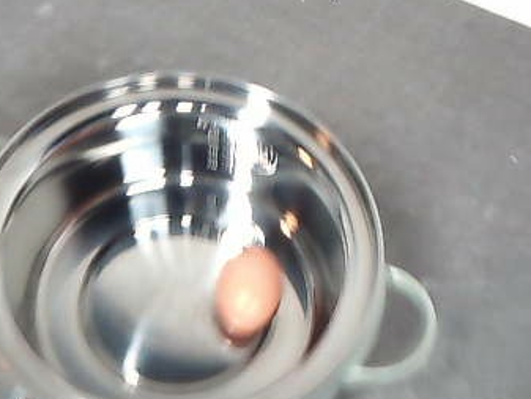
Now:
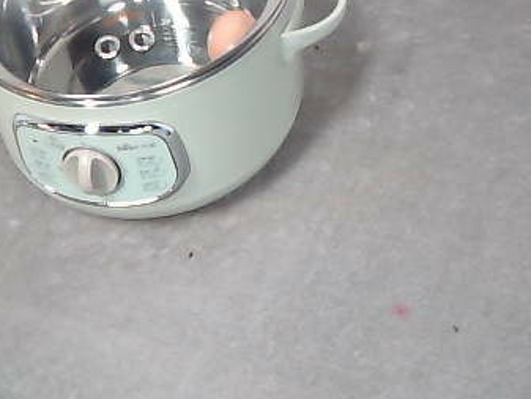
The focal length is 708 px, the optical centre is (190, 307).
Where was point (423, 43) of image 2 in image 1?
[495, 301]
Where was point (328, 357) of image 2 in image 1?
out of view
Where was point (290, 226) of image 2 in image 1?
out of view
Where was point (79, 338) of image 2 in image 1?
out of view
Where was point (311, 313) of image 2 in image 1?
out of view
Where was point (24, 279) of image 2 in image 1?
out of view
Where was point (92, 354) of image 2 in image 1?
out of view
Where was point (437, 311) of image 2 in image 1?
out of view
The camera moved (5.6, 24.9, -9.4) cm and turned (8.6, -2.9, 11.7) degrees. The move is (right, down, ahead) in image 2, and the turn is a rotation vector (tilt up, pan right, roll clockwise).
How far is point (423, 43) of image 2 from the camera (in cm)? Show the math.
In image 1: (495, 301)
Lens distortion: small
Without the rotation = (495, 301) rotated by (-8.6, 2.9, -11.7) degrees = (543, 341)
Shift in y = 341 - 43 = 298 px
Pixels from centre = 341 - 307 = 34 px
Depth = (focal length · move down - pixels from centre · move ahead) / shift = (708 · 24.9 - 34 · (-9.4)) / 298 = (17629.2 - (-319.6)) / 298 = 17948.8 / 298 = 60.2 cm
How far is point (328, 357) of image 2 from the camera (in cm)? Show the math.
In image 1: out of view, so can't triangulate
Depth by eye ≈ 47.8 cm
